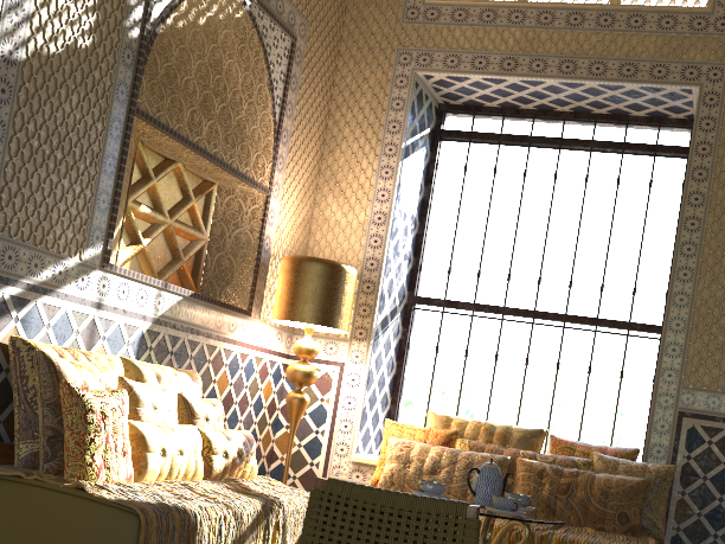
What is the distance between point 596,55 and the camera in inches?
406

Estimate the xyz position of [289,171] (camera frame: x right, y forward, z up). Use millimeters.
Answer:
(-704, 10376, 966)

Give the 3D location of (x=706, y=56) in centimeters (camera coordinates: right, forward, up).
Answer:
(322, 997, 201)

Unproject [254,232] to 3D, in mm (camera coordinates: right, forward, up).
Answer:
(-1002, 9849, 353)

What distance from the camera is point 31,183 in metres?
6.78

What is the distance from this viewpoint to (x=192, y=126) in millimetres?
8553

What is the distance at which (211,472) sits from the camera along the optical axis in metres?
7.71

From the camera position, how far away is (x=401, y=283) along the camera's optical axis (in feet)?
36.9

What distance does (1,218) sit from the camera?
6548 millimetres

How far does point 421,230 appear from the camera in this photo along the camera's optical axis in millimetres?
11583

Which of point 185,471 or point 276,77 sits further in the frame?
point 276,77

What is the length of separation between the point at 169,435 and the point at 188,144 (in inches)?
98.2

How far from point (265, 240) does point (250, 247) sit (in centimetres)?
24

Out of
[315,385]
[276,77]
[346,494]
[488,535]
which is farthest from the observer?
[315,385]

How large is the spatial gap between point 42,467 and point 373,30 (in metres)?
6.38

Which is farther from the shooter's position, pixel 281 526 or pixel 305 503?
pixel 305 503

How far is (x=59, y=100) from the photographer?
6984mm

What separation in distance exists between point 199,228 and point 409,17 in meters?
3.36

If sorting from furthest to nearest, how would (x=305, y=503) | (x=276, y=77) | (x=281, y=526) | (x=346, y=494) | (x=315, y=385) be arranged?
(x=315, y=385)
(x=276, y=77)
(x=305, y=503)
(x=281, y=526)
(x=346, y=494)

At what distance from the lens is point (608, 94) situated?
10565mm

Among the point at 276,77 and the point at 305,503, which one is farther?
the point at 276,77

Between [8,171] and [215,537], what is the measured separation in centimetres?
260

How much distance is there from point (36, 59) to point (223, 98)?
7.93ft
